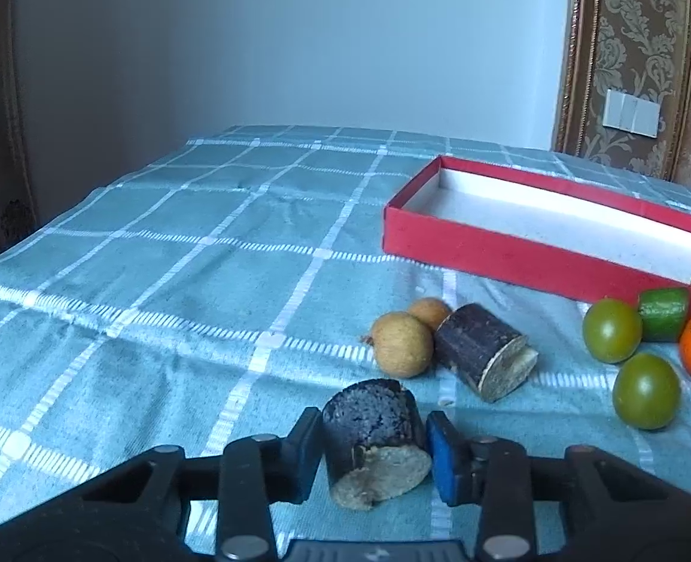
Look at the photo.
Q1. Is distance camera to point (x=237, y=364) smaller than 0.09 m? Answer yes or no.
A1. No.

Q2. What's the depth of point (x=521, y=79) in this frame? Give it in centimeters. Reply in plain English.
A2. From the lens, point (x=521, y=79) is about 88.2 cm away.

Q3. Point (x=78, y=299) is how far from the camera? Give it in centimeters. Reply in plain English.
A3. Measured from the camera, point (x=78, y=299) is 25.3 cm away.

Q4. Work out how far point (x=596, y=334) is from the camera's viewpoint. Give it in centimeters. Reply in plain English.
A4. Relative to the camera, point (x=596, y=334) sits at a depth of 20.6 cm.

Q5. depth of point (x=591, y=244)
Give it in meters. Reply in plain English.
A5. The camera is separated from point (x=591, y=244) by 0.346 m.

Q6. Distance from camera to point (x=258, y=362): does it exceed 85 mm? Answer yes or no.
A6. Yes.

